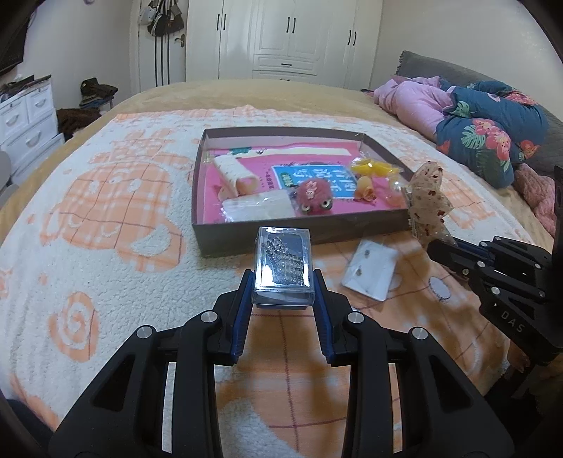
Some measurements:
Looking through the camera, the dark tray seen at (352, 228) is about 20.0 cm away.
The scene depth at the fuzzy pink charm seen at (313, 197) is 22.3 cm.
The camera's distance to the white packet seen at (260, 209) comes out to 20.7 cm.
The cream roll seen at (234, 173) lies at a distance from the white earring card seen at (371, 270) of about 15.7 cm.
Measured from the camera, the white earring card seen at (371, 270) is 17.2 cm away.
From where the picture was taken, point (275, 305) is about 10.0 cm away.
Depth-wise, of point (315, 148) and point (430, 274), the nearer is point (430, 274).
